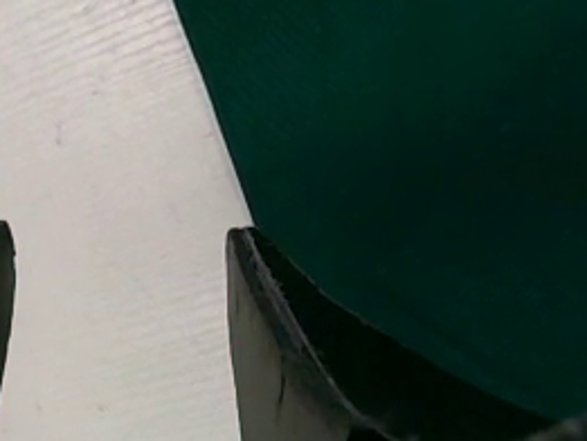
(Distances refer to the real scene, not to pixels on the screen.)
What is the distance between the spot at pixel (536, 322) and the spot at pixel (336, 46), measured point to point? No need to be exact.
4 inches.
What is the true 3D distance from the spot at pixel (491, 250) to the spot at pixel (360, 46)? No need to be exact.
3 inches.
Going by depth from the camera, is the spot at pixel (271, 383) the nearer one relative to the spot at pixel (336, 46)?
Yes.
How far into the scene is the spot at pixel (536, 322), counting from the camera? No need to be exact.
12 inches.
